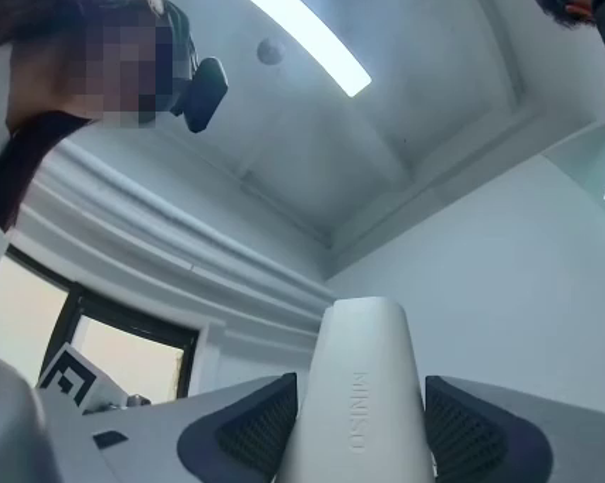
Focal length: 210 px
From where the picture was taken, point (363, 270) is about 2.2 meters away.
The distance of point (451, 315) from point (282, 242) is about 2.0 meters.
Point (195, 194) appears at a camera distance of 2.2 meters.
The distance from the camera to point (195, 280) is 1.7 meters.
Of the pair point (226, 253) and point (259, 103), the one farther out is point (259, 103).
